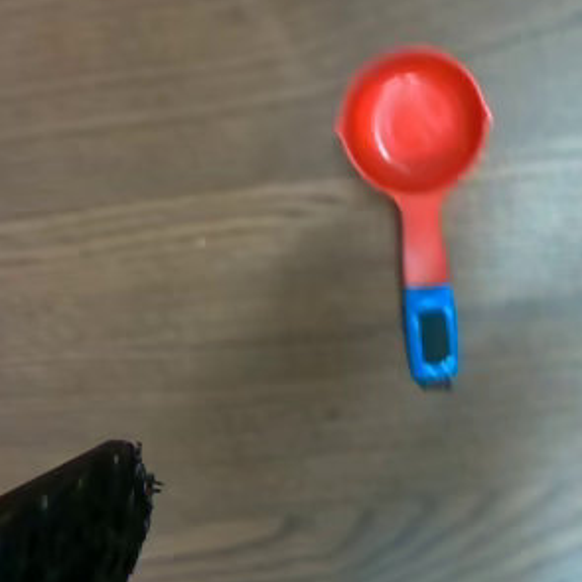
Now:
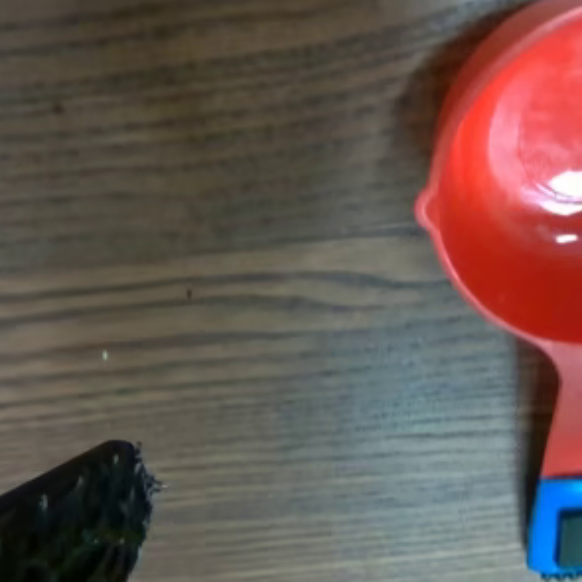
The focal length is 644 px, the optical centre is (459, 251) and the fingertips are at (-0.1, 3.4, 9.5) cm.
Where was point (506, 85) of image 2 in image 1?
[376, 100]
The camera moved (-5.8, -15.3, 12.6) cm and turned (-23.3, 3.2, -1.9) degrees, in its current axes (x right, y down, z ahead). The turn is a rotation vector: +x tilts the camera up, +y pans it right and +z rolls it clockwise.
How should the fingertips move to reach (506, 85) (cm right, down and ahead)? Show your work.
Match in image 1: (376, 100)
Lens distortion: small
Corrected for the turn = (376, 100) rotated by (23.3, -3.2, 1.9) degrees = (328, -233)
Parallax in y = -233 - 85 = -318 px
Pixels from centre = -233 - 251 = -484 px
Depth = (focal length * move down - pixels from centre * move ahead) / parallax = (644 * (-15.3) - (-484) * 12.6) / (-318) = (-9853.2 - (-6098.4)) / (-318) = -3754.8 / (-318) = 11.8 cm
Right of the camera = (x - centre x) * depth / focal length = (506 - 459) * 11.8 / 644 = 0.9 cm
Down from the camera = (y - centre y) * depth / focal length = (85 - 251) * 11.8 / 644 = -3.0 cm
From the fingertips = (right, down, depth) - fingertips = (0.9, -3.0, 11.8) - (-0.1, 3.4, 9.5) = (1.0, -6.4, 2.3) cm
Is that point where the fingertips would close? no
